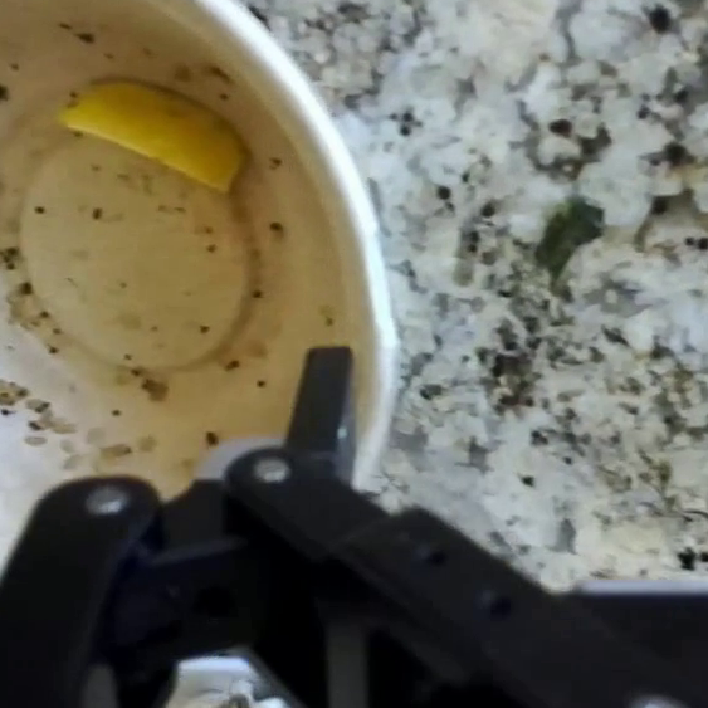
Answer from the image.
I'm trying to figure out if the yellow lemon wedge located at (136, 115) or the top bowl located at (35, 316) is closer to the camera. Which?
the yellow lemon wedge
